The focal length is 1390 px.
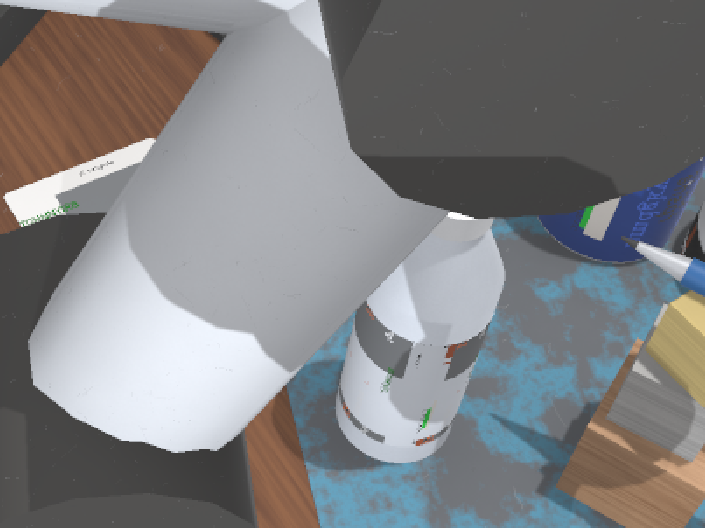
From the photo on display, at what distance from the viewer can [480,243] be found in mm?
527

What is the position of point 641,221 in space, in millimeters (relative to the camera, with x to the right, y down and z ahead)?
(138, -21, 681)

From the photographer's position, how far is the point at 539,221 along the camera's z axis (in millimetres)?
717

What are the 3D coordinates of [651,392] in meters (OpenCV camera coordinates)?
(0.118, 0.051, 0.566)

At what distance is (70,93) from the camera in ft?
2.412

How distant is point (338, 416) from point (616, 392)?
0.404ft

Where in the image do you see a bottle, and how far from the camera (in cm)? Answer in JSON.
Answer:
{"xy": [420, 343], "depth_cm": 55.1}

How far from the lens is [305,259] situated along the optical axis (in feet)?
1.015

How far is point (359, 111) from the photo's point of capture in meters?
0.250

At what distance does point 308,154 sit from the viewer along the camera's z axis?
0.289m

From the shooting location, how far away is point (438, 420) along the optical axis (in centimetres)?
60.5

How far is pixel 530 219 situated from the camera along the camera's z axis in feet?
2.371
